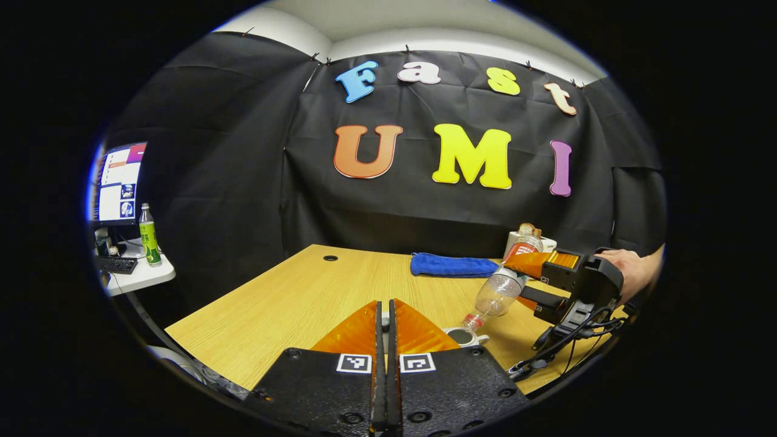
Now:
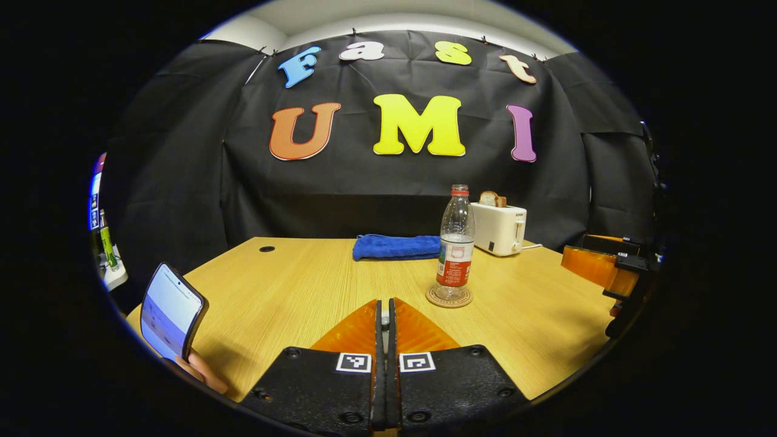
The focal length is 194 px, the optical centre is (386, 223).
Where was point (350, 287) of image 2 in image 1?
[415, 299]
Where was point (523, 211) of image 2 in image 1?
[554, 243]
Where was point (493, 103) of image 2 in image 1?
[538, 137]
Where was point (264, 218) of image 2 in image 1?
[322, 227]
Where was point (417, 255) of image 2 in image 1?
[465, 275]
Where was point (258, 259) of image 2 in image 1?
[322, 267]
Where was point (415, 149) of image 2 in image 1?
[469, 180]
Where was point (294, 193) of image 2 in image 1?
[356, 208]
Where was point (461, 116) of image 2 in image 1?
[510, 150]
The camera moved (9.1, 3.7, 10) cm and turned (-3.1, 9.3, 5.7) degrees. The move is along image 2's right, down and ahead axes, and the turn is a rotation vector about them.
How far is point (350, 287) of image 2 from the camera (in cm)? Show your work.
Match in image 1: (415, 299)
Lens distortion: too large to triangulate
Estimated depth ≈ 36.2 cm
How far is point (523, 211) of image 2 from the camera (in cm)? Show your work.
Match in image 1: (554, 243)
Lens distortion: too large to triangulate
Estimated depth ≈ 45.3 cm
